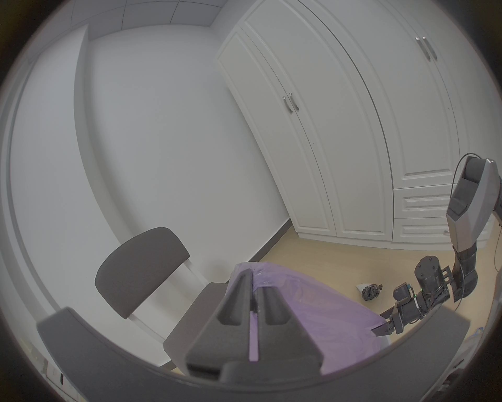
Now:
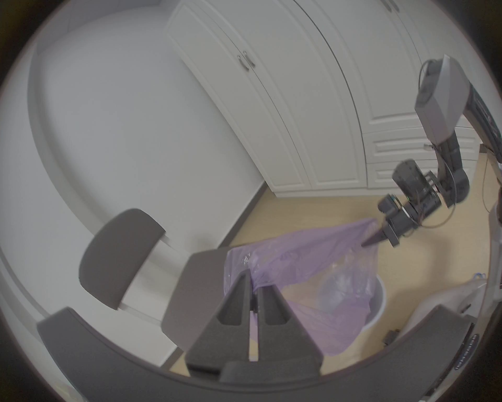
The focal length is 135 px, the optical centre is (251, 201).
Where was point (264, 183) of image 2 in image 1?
[289, 221]
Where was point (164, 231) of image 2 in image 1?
[188, 255]
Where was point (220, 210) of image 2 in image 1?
[242, 241]
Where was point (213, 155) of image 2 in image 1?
[245, 186]
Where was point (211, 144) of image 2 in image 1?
[245, 176]
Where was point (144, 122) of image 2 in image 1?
[187, 144]
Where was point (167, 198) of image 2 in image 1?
[195, 220]
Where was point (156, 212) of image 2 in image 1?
[181, 231]
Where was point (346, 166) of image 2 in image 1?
[374, 218]
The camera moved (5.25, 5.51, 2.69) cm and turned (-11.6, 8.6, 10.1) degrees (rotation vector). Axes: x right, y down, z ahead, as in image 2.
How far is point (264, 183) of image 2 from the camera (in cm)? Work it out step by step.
In image 1: (289, 221)
Lens distortion: small
With the camera's turn undone = (289, 221) rotated by (11.6, -8.6, -10.1) degrees = (268, 188)
Disparity in y = 188 - 183 = 5 px, too small to triangulate
Depth: about 152.4 cm
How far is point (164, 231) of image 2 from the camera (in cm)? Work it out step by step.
In image 1: (188, 255)
Lens distortion: too large to triangulate
Depth: about 53.0 cm
